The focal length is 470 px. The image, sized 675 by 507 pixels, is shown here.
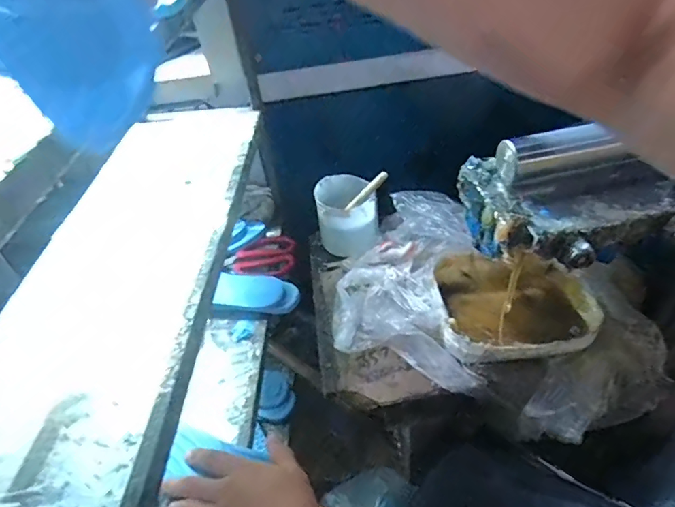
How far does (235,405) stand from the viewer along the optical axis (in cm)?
55.7

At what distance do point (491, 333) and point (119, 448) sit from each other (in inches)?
15.68

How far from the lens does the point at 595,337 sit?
510 millimetres

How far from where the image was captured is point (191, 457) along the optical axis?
48.0 cm

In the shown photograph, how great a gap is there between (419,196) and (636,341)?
0.321 m

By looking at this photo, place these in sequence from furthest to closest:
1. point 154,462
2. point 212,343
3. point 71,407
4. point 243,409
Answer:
point 212,343, point 243,409, point 71,407, point 154,462

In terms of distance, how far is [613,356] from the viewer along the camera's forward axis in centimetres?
51.8

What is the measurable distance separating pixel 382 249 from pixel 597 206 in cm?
27.4

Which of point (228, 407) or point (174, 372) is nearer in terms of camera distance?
point (174, 372)

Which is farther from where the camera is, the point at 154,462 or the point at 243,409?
the point at 243,409

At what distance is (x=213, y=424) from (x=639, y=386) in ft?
1.607

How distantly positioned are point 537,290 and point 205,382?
0.441 metres

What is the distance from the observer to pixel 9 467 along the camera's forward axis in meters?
0.330

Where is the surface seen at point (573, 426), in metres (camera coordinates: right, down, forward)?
(0.265, 0.194, 0.522)

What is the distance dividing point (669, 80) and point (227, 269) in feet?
1.962

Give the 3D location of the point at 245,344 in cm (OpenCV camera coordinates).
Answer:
(-12.3, 12.2, 62.6)

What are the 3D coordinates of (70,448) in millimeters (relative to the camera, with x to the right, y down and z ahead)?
(-190, 139, 331)

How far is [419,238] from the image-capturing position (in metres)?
0.630

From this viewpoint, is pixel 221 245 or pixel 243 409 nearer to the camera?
pixel 221 245

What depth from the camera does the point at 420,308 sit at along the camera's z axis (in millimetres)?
525

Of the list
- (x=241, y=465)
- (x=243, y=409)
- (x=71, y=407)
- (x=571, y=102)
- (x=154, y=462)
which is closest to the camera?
(x=571, y=102)

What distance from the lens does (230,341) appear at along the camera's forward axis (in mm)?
637

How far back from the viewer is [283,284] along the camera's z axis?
0.670 m
